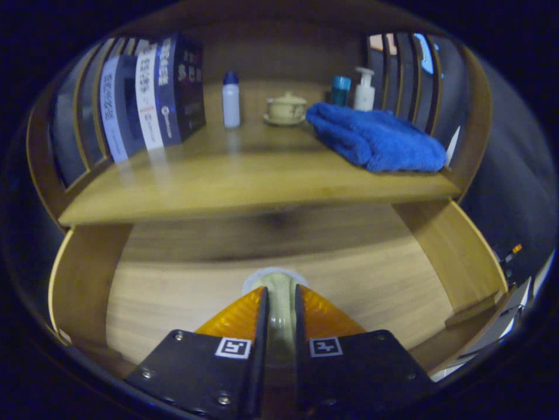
Q1. 33 centimetres: is point <338, 303> farther than that from the camera?
A1. Nope.

Q2. Camera-to-point <373, 226> range, in centimeters? Leave out the unit.
A2. 28.5

Q3. Next: point <379, 122> or point <238, 193>, which is closer to the camera?
A3. point <238, 193>

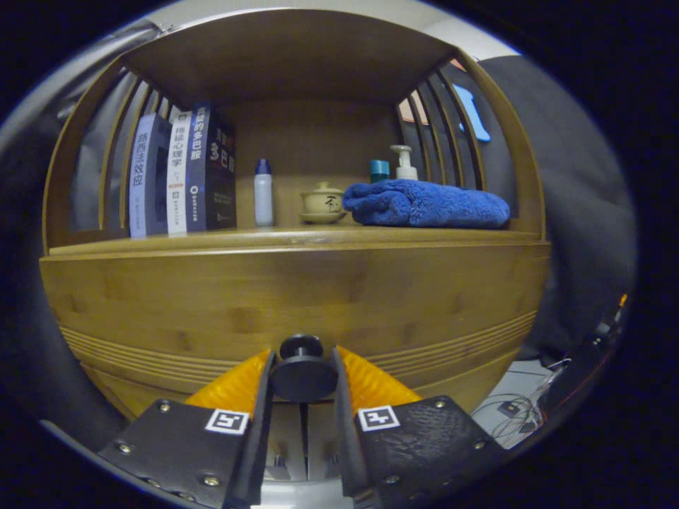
Q4. 30 centimetres: is the closed drawer @ <299, 304> farther than that from the camera?
A4. Nope.

Q5. Camera-to-point <242, 174> range, in centimeters? Leave out the unit.
A5. 44.1

Q6. Next: the worktop @ <299, 237> or point <181, 134>, which is closer to the camera?
A6. worktop @ <299, 237>

